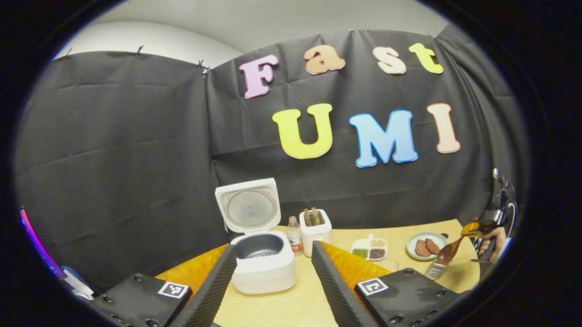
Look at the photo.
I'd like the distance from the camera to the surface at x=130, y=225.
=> 0.534 m.
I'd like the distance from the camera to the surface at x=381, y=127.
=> 0.841 m.
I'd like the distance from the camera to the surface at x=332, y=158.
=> 0.961 m.
